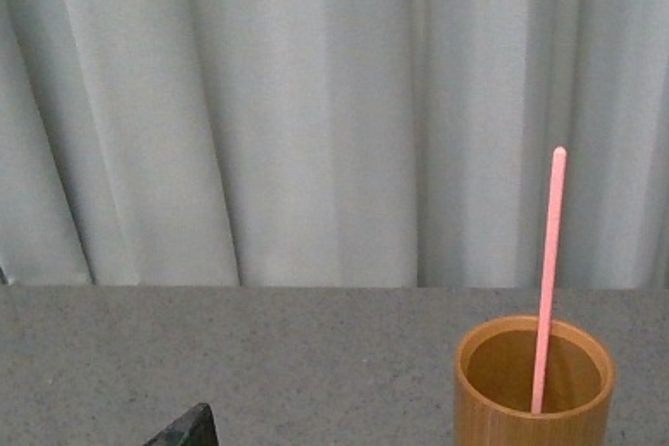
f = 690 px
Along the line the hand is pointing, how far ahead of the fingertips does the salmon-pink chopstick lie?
11.1 in
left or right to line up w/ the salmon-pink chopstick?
right
